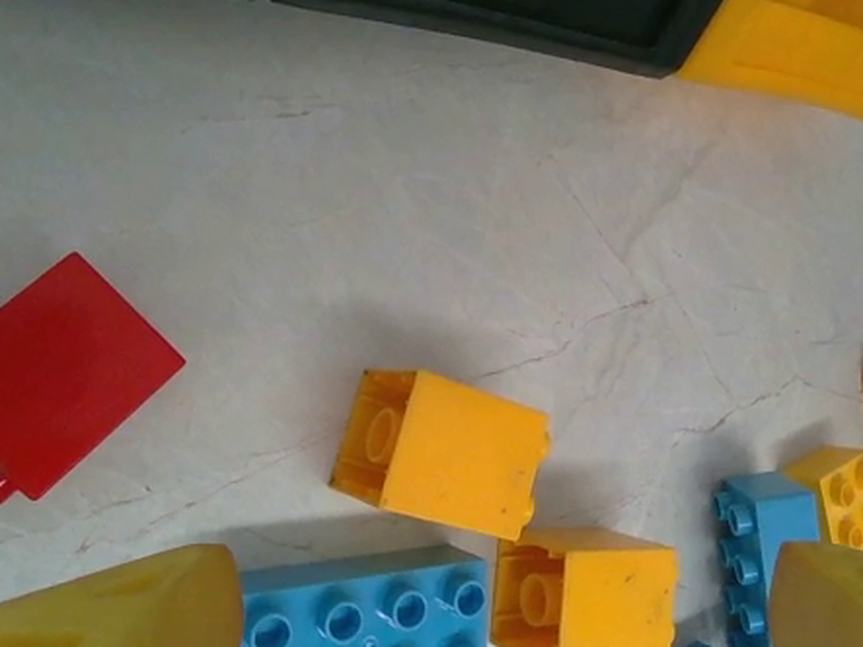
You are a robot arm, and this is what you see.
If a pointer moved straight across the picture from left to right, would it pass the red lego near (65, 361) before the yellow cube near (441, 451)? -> yes
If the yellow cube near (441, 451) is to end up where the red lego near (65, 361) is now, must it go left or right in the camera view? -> left
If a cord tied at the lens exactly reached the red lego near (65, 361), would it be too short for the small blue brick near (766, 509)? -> yes
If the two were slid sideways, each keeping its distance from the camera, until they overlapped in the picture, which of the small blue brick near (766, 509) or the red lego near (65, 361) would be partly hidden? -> the small blue brick
